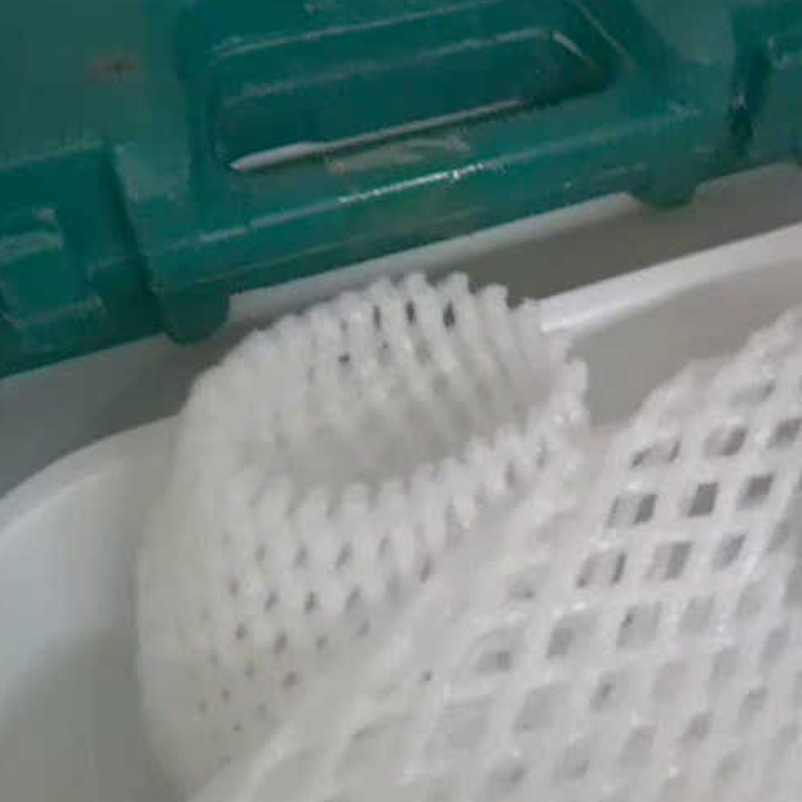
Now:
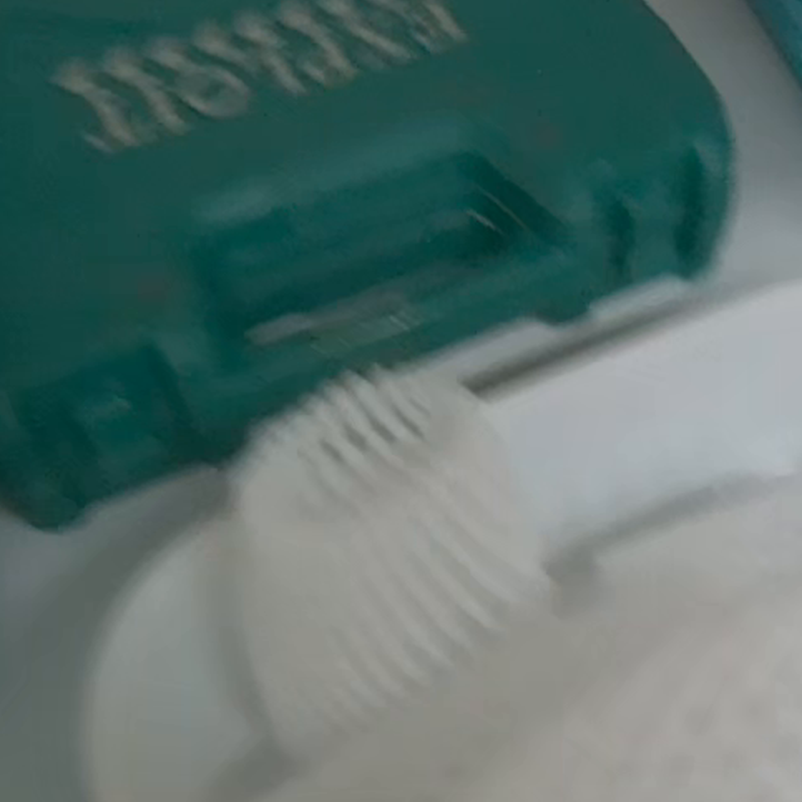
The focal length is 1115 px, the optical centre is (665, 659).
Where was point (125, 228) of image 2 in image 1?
out of view
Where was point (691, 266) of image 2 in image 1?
out of view
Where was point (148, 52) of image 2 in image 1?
out of view
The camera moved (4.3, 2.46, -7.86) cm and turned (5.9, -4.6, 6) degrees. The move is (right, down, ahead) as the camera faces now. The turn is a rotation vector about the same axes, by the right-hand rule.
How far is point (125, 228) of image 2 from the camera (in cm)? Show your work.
Same point in image 1: out of view, so can't triangulate
Estimated depth ≈ 30.6 cm
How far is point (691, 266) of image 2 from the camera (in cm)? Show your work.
Same point in image 1: out of view, so can't triangulate
Estimated depth ≈ 37.3 cm
